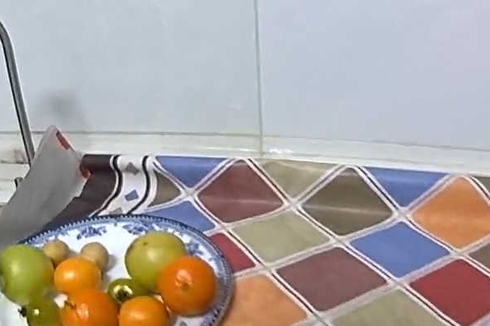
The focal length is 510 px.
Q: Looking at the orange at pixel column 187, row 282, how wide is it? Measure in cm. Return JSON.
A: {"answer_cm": 4.1}
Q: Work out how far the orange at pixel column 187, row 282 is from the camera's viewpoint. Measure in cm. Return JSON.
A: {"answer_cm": 34.5}
